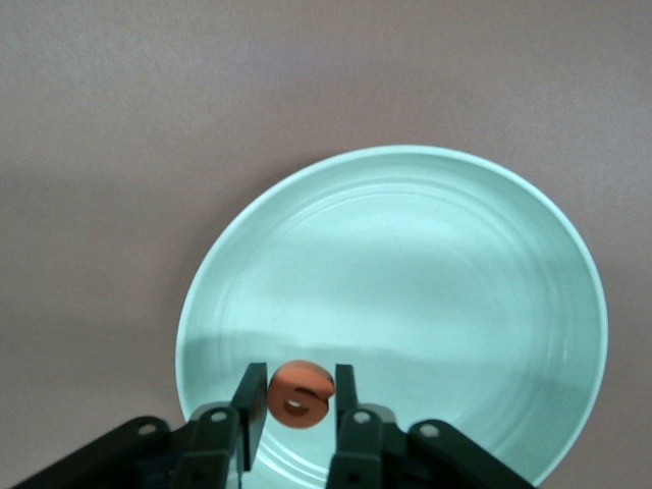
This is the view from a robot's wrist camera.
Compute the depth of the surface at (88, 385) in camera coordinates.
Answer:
19.7 centimetres.
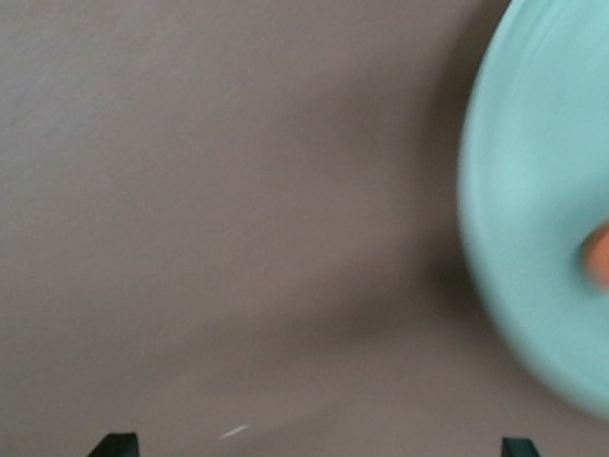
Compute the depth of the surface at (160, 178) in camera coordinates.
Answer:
22.0 centimetres.
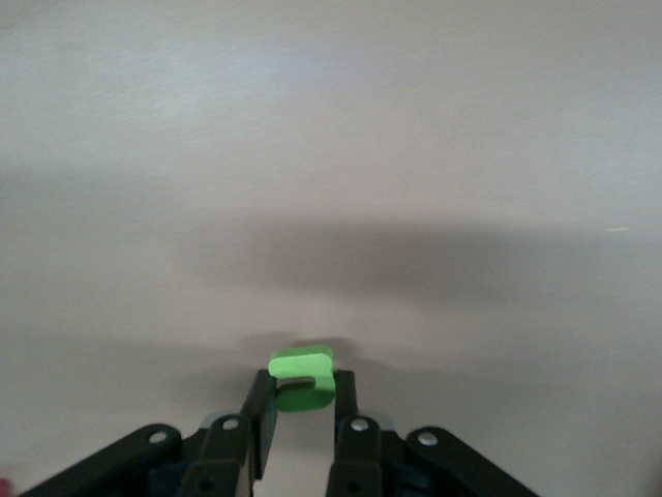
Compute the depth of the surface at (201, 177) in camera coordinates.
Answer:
16.0 centimetres.
